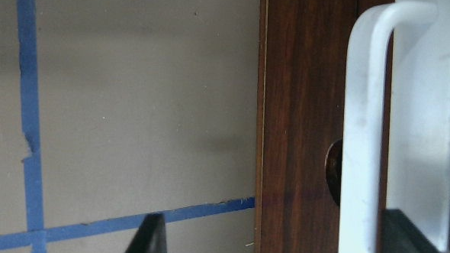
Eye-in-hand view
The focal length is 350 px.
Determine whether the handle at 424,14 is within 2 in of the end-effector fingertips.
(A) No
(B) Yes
A
